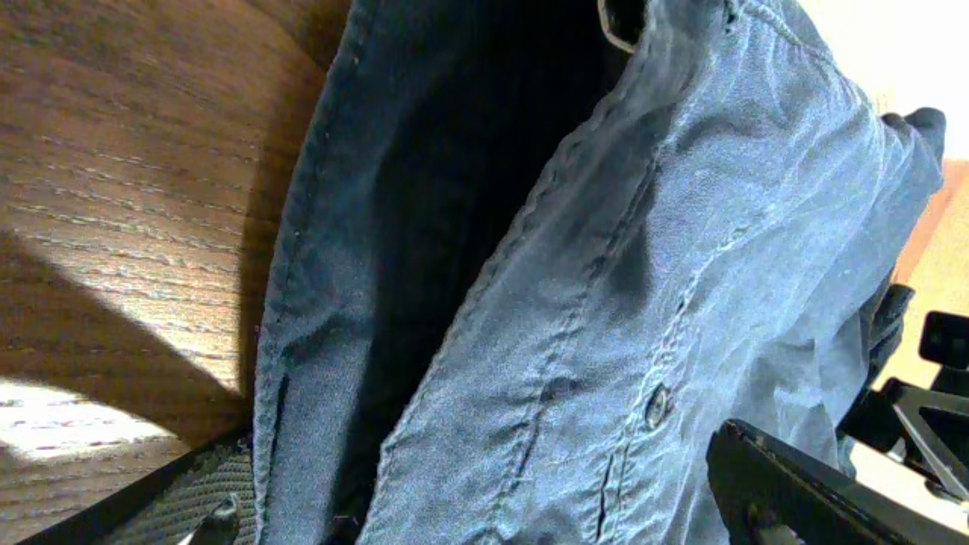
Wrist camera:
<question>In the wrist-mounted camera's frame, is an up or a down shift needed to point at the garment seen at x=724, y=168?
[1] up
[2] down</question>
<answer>1</answer>
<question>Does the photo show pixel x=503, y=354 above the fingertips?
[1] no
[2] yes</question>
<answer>2</answer>
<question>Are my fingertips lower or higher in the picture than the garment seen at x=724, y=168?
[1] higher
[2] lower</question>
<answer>2</answer>
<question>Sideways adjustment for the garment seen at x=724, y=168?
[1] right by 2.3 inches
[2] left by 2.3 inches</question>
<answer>1</answer>
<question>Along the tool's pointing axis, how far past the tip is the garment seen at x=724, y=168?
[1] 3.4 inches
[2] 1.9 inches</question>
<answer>2</answer>
